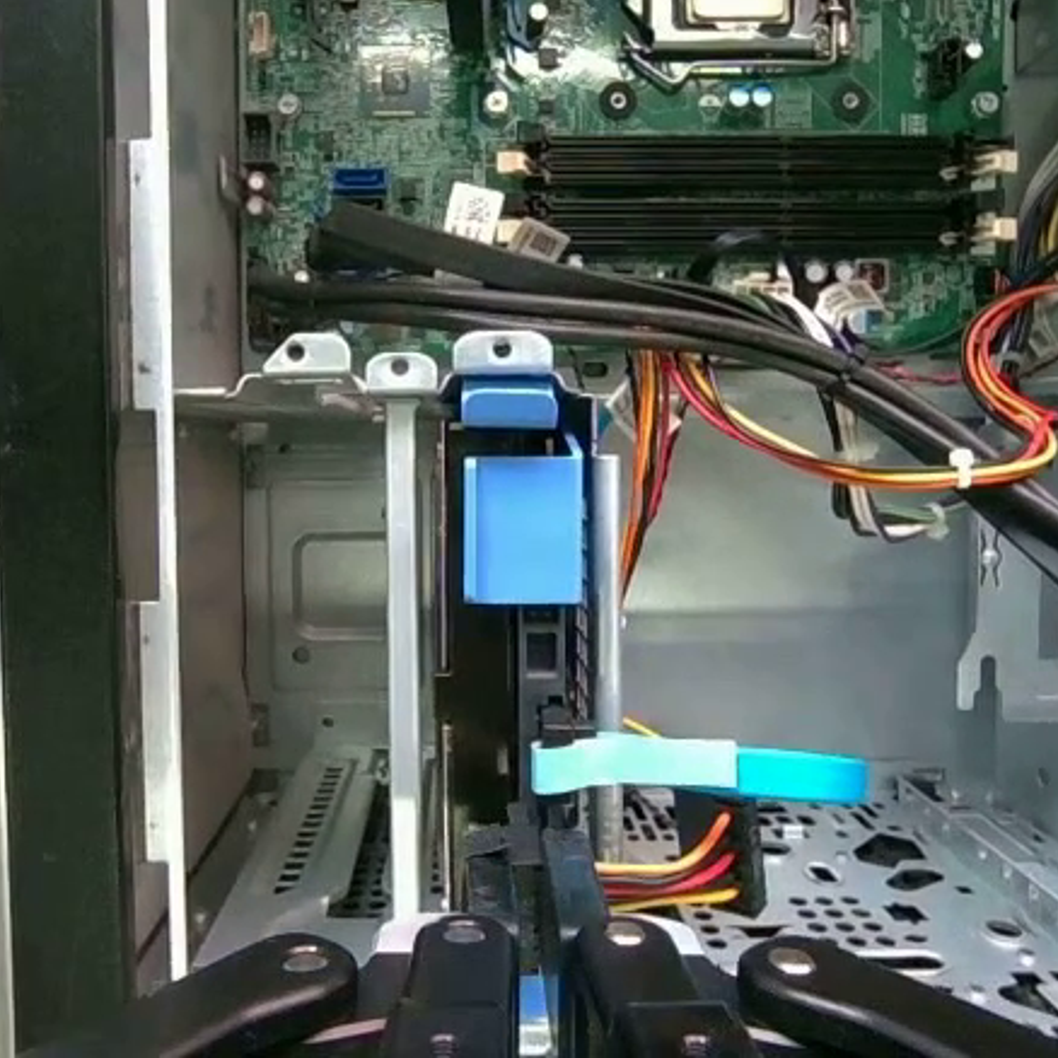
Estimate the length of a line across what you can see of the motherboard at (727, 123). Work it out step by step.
True size ≈ 24.3 cm
Endpoints: (245, 123), (1003, 123)
Size in pixels = 1003 - 245 = 758 px
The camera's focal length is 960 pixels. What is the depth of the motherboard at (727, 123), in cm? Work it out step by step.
Depth = focal length · true size / size in pixels = 960 · 24.3 / 758 = 30.8 cm
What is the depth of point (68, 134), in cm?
14.9
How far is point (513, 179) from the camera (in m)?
0.303
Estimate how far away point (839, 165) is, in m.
0.302
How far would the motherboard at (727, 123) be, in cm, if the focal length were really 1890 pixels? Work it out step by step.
Depth = focal length · true size / size in pixels = 1890 · 24.3 / 758 = 60.6 cm
